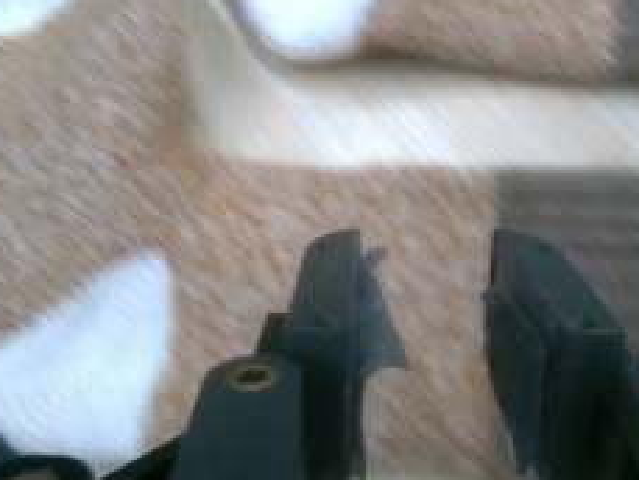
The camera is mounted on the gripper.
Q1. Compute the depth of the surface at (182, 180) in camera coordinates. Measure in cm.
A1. Estimated at 18.5 cm.

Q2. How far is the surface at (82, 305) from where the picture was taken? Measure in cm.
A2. Maybe 17.7 cm.

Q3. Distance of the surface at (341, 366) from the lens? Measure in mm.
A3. Looks like 77 mm.

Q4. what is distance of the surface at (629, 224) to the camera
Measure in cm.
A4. 16.4 cm from the camera.

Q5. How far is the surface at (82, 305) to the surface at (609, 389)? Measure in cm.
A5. It's about 14.6 cm.

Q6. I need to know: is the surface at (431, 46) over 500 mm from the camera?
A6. No

